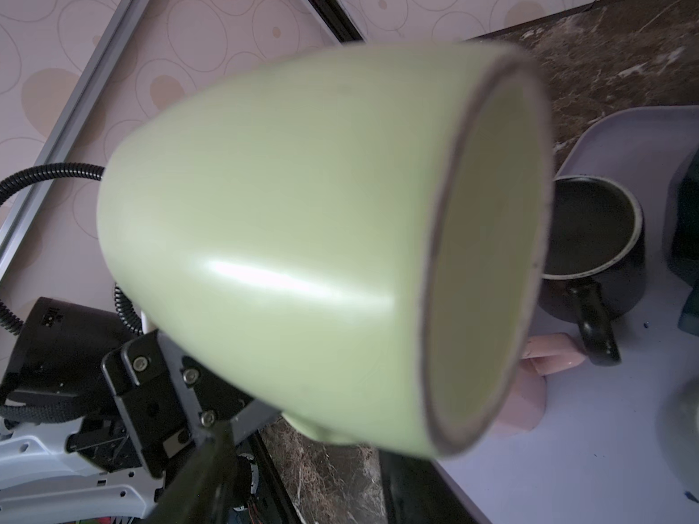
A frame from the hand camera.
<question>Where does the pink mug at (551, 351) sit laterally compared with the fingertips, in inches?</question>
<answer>Around 7.0 in to the right.</answer>
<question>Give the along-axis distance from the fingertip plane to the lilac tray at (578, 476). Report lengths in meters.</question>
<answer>0.072 m or so.</answer>
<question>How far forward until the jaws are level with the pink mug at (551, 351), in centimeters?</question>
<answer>Estimated 10.4 cm.</answer>
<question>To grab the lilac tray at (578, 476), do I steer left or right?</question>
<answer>Right, no doubt.</answer>
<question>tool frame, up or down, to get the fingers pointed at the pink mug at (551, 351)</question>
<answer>In the gripper's frame, pointing straight at the pink mug at (551, 351) requires the gripper to move down.</answer>
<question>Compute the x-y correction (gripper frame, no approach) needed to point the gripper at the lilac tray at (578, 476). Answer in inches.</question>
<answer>You'd move 8.2 in to the right and 6.0 in down.</answer>
